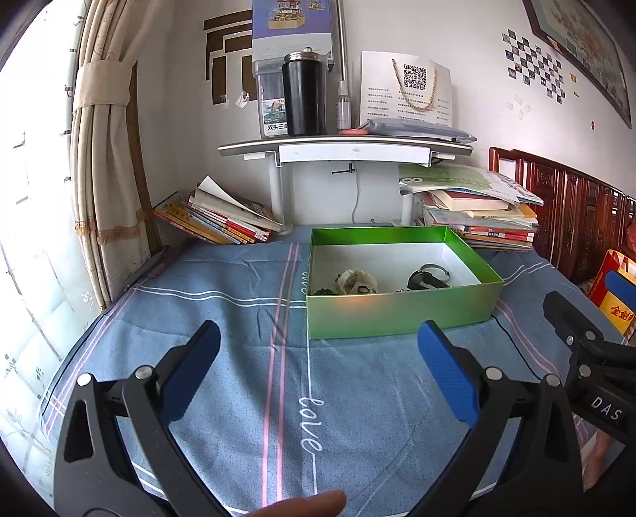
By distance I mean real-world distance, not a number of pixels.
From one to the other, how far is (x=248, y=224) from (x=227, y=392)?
38.6cm

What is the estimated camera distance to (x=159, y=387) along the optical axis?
0.058 metres

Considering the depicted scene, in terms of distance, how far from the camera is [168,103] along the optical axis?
507 mm

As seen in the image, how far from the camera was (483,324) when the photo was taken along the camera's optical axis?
29.0 centimetres

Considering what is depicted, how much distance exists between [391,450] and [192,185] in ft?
2.455

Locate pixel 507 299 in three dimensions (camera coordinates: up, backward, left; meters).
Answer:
(-0.081, -0.322, -0.327)

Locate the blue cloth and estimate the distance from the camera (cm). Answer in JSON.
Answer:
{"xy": [239, 358], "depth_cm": 27.2}

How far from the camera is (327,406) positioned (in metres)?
0.215

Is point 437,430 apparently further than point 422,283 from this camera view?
No

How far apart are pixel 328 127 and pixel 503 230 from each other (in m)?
0.453

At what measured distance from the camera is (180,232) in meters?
0.601

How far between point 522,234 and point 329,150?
0.506m

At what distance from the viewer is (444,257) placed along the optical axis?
0.453 meters

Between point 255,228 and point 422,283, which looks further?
point 255,228

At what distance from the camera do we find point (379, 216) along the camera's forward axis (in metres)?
0.696

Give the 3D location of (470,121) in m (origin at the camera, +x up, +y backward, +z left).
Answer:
(0.396, -0.557, -0.462)

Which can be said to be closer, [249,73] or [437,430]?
[437,430]

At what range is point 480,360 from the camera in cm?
23.7
